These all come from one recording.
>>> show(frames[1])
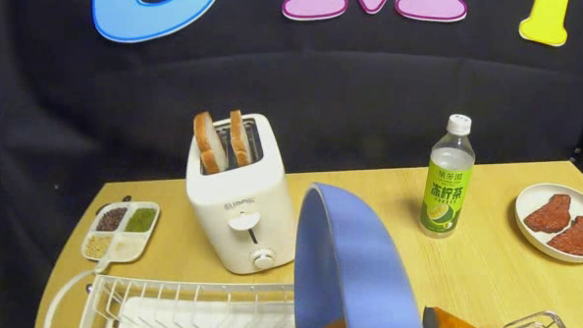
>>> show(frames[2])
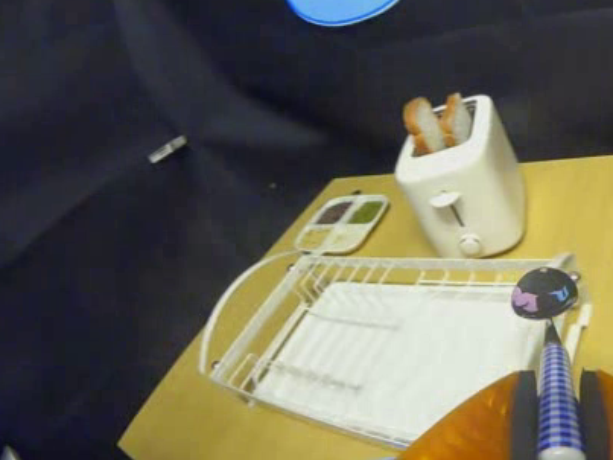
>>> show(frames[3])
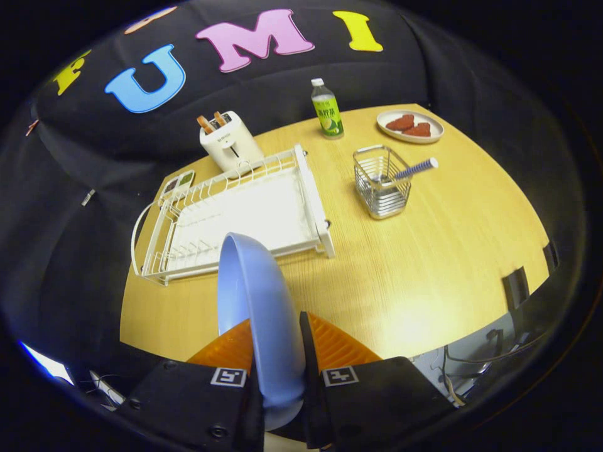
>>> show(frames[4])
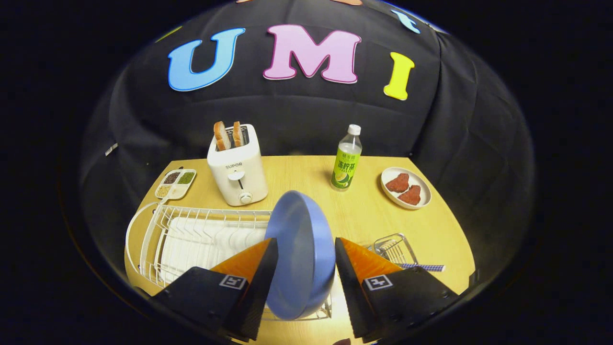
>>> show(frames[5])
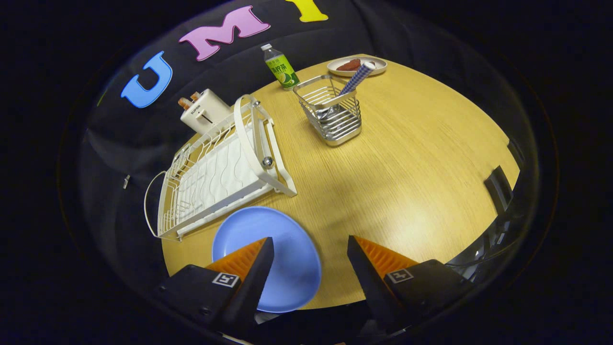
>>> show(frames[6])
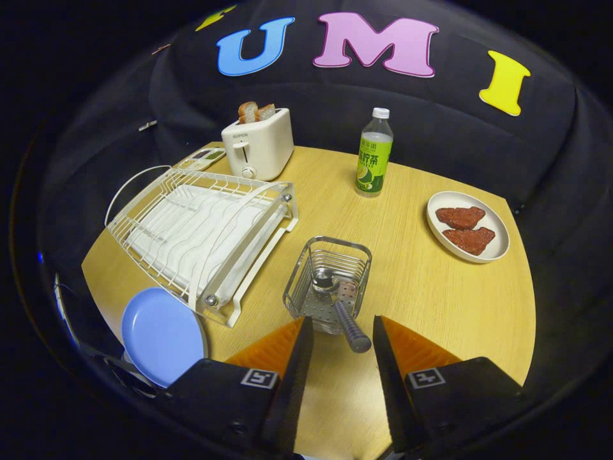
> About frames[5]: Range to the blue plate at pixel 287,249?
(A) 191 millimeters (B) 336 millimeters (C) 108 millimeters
A
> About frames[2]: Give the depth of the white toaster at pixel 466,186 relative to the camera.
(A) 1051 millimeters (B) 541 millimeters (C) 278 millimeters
B
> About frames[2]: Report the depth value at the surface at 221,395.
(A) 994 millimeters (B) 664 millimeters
B
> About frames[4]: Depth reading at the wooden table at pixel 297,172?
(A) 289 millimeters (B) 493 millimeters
B
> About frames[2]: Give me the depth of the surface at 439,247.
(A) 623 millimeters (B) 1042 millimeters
A
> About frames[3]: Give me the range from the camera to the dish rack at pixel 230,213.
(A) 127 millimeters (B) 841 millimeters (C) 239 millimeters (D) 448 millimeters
D
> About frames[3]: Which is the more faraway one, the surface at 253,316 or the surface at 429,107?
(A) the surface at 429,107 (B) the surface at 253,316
A
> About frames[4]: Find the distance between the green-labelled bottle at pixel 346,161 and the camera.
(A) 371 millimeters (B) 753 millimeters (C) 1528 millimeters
A
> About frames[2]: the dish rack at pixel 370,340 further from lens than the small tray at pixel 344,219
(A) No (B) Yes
A
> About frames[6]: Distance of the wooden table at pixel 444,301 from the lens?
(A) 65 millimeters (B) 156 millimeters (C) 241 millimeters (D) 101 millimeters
C
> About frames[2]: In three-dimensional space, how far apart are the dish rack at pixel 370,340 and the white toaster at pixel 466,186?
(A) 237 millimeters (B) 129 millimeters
A
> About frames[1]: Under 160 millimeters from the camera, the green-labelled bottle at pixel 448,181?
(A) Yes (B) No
B
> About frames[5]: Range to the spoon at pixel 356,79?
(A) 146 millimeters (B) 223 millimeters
A
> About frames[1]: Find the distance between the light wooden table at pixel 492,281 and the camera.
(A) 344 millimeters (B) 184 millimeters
A
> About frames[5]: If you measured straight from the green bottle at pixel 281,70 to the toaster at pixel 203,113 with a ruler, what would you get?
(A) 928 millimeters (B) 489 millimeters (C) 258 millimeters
C
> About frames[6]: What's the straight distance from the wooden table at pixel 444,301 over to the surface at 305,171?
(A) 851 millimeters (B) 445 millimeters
B
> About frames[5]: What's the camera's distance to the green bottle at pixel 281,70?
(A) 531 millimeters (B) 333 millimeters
B
